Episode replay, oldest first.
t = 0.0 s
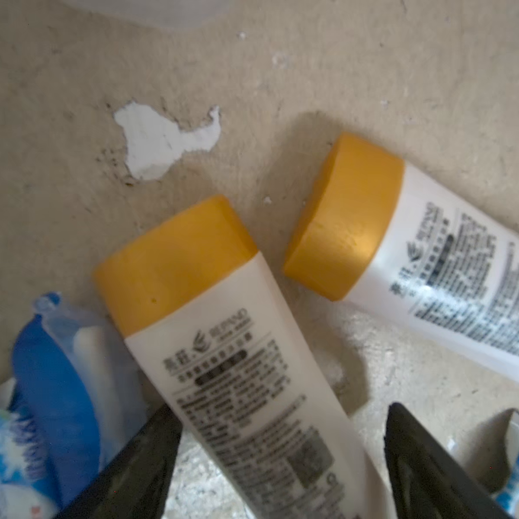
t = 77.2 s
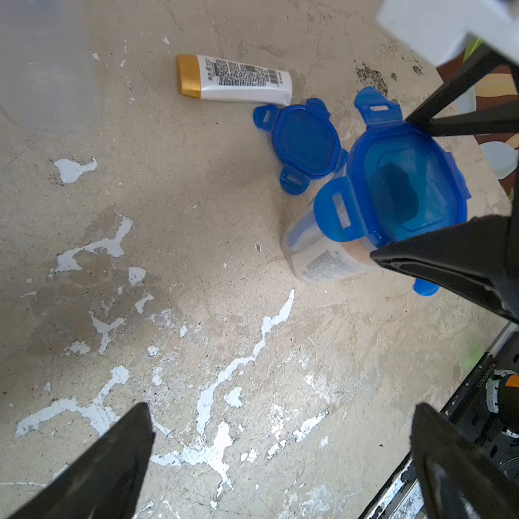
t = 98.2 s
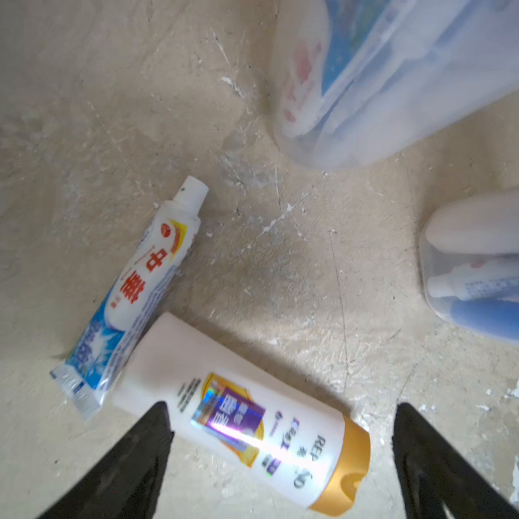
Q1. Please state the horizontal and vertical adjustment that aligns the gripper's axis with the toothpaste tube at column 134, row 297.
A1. 62 mm to the left, 19 mm up

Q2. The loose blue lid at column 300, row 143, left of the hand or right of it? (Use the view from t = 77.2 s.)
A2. Right

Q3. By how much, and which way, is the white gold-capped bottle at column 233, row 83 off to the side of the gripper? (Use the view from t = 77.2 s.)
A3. 49 mm to the left

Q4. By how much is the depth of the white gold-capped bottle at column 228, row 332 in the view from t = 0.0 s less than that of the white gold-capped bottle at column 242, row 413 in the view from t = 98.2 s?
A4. 53 mm

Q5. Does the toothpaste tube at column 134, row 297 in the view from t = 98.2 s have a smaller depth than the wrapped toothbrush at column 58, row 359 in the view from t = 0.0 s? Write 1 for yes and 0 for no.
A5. 0

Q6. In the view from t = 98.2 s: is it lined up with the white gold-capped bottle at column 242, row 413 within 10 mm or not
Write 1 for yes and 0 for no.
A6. 0

